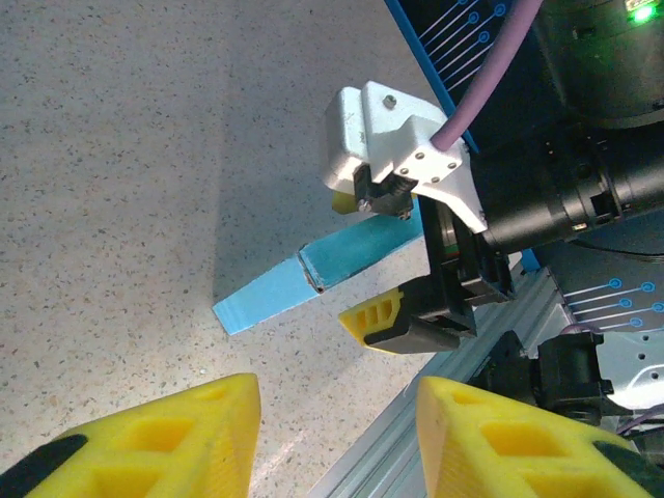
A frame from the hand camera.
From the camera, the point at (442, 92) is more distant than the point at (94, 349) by 45.8 cm.
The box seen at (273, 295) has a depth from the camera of 26.2 cm.
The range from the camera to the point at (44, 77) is 30.4 cm.
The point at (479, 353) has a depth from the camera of 52.4 cm.
